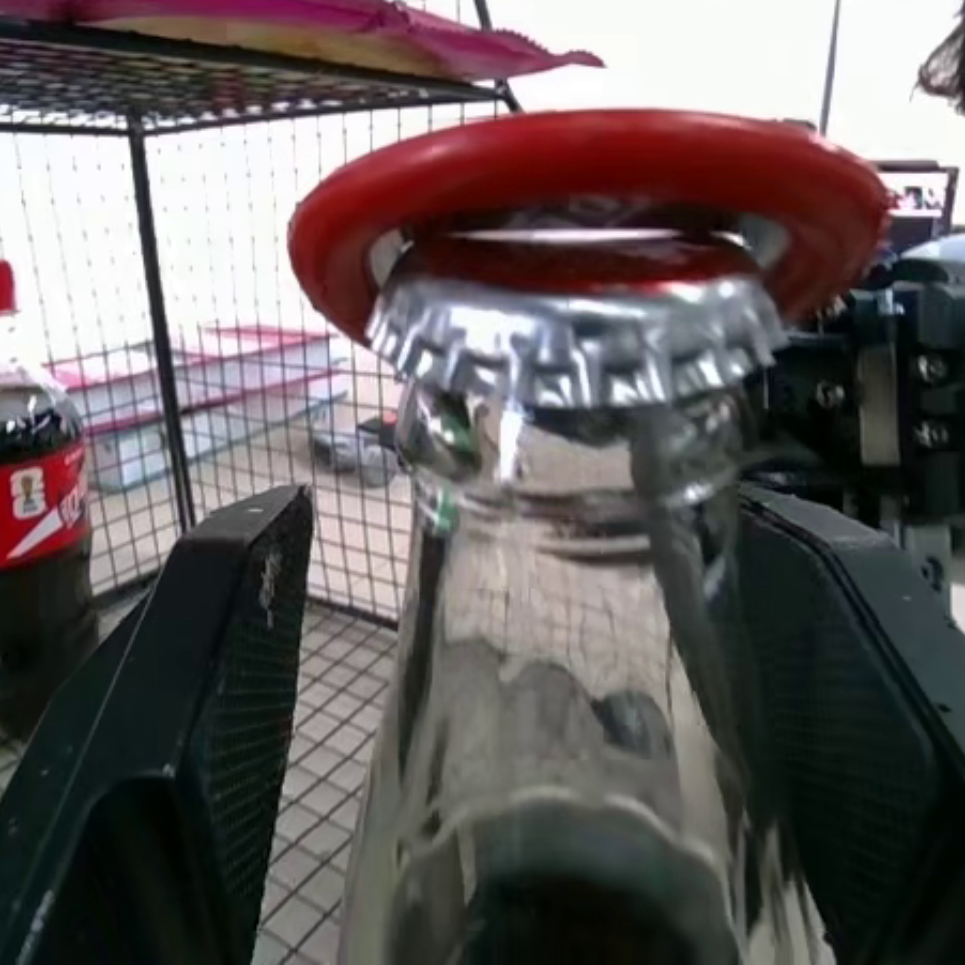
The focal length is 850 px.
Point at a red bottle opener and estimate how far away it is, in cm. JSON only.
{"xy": [634, 174], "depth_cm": 5.9}
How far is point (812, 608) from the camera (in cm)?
7.4
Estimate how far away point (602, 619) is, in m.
0.070
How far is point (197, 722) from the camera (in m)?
0.061
